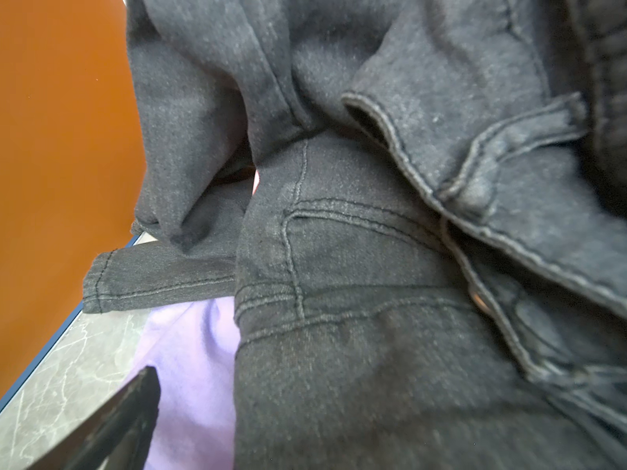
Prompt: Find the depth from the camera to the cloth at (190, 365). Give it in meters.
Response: 0.172

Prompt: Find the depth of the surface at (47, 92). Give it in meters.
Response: 0.245

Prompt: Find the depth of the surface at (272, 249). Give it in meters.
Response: 0.104

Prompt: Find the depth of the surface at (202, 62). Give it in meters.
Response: 0.093

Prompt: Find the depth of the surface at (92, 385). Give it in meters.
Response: 0.183

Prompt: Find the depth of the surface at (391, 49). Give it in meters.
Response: 0.080

